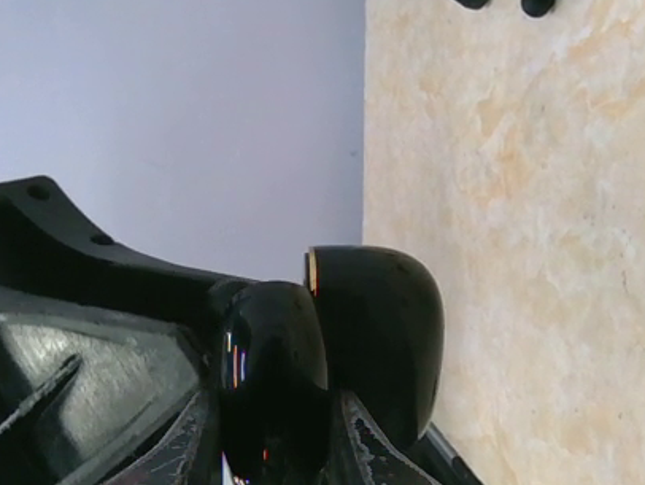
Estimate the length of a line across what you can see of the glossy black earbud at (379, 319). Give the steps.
Physical span ≈ 4.3 cm
Endpoints: (363, 247), (409, 445)
Span in pixels = √((409 - 363)² + (445 - 247)²) = 203 px
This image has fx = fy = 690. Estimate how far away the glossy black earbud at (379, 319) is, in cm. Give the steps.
Distance from the camera = focal length · physical span / span in pixels = 690 · 4.3 / 203 = 14.6 cm
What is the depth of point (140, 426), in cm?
15.8
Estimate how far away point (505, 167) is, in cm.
41.3
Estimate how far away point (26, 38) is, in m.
0.72
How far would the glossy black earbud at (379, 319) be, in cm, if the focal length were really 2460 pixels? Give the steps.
Distance from the camera = focal length · physical span / span in pixels = 2460 · 4.3 / 203 = 52.1 cm
